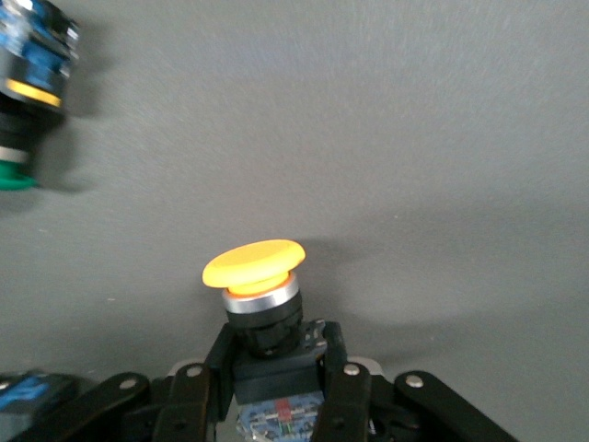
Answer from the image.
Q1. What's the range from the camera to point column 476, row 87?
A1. 15.7 centimeters

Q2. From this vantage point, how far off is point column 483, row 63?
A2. 15.5 centimeters

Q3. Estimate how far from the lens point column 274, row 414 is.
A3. 13.1 centimeters

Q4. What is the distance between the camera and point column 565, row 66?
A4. 15.5 centimeters

